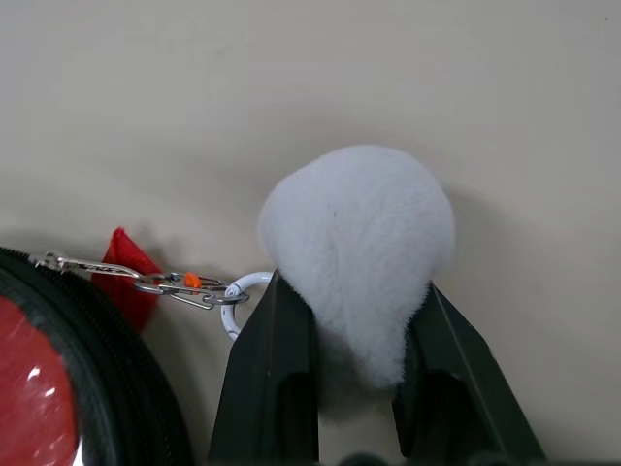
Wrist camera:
<question>Quick one: depth of the spot at pixel (x=66, y=231) in centimetres?</question>
<answer>13.2 centimetres.</answer>
<question>Quick one: depth of the white fluffy pom-pom seen at (x=360, y=252) in centimetres?</question>
<answer>6.6 centimetres.</answer>
<question>Quick one: depth of the spot at pixel (x=32, y=416) in centimetres?</question>
<answer>9.5 centimetres.</answer>
<question>Quick one: depth of the spot at pixel (x=141, y=240) in centimetres?</question>
<answer>12.7 centimetres.</answer>
<question>Quick one: depth of the spot at pixel (x=351, y=255) in centimetres?</question>
<answer>6.6 centimetres.</answer>
<question>Quick one: depth of the spot at pixel (x=339, y=156) in centimetres?</question>
<answer>7.4 centimetres.</answer>
